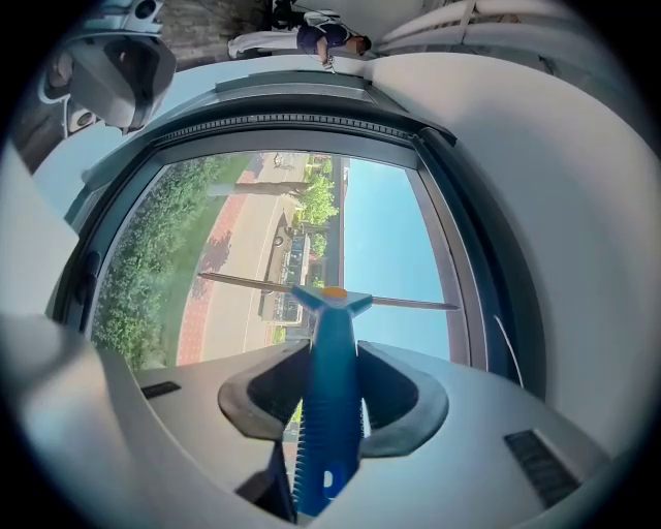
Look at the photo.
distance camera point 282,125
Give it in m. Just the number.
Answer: 0.263
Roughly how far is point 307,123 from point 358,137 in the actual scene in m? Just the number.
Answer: 0.117
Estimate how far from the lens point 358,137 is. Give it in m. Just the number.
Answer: 0.287
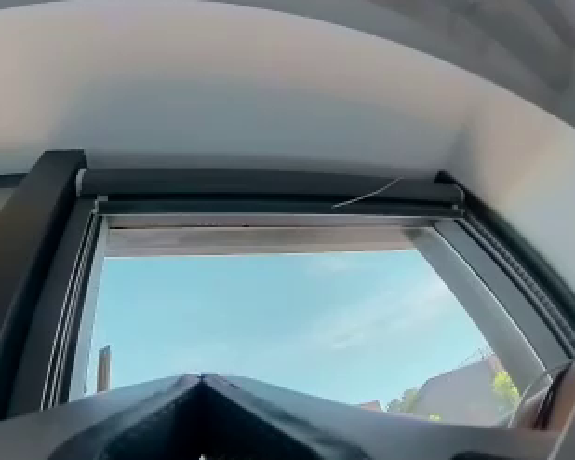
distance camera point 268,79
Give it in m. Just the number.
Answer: 0.410
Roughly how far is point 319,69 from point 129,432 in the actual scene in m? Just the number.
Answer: 0.491
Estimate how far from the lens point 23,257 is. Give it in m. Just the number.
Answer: 0.175
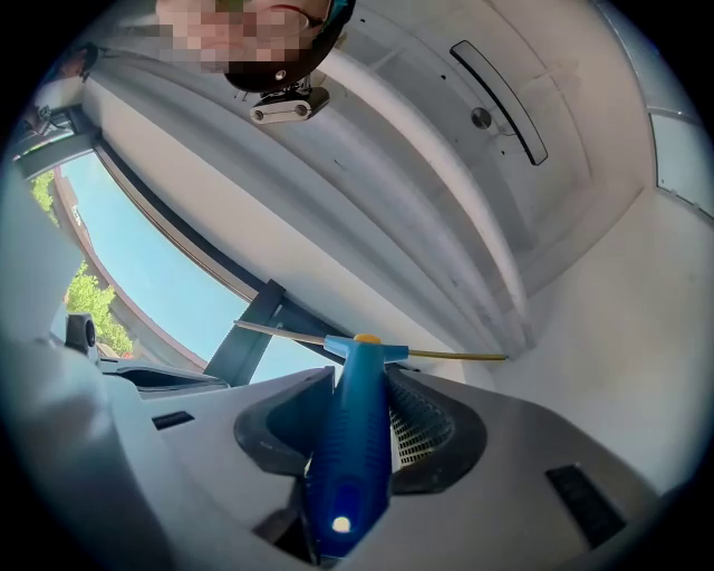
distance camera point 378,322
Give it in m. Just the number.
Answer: 0.653
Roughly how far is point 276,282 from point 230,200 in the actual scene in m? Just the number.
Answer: 0.308
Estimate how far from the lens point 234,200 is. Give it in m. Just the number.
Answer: 0.390
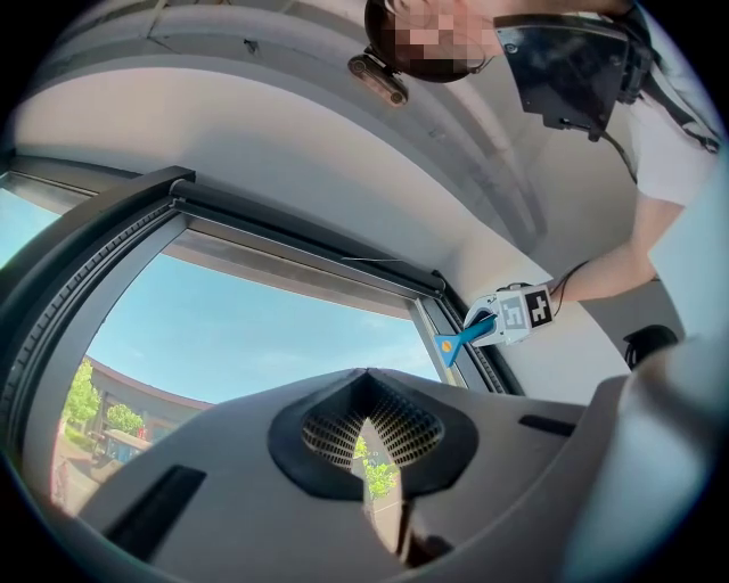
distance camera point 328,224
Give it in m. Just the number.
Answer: 0.427
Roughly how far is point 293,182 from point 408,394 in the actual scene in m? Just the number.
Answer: 0.429
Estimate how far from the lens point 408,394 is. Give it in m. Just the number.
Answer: 0.073
